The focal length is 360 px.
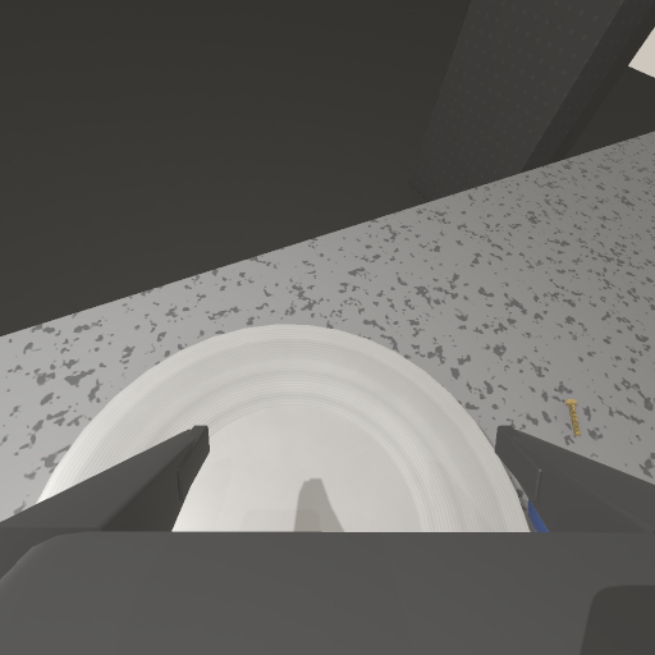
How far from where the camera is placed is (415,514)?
0.21m

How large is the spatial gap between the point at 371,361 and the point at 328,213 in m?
1.41

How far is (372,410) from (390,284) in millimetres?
124

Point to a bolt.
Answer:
[573, 416]

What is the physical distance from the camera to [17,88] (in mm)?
1829

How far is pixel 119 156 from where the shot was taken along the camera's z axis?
1.60 metres

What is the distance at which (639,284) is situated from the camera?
35.6 cm

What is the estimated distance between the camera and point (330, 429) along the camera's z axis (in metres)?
0.23

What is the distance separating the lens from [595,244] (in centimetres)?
38.5

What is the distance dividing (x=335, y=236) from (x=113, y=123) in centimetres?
200.5

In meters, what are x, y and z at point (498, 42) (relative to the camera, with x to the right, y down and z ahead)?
(0.566, -0.944, 1.171)

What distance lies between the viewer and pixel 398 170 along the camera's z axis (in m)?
1.82

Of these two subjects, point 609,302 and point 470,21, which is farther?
point 470,21

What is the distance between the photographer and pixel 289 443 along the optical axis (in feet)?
0.72

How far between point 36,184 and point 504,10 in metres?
1.82

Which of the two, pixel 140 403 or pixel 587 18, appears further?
pixel 587 18

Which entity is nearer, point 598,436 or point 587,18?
point 598,436

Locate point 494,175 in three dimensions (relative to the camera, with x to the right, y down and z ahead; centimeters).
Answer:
(63.7, -58.0, 135.9)
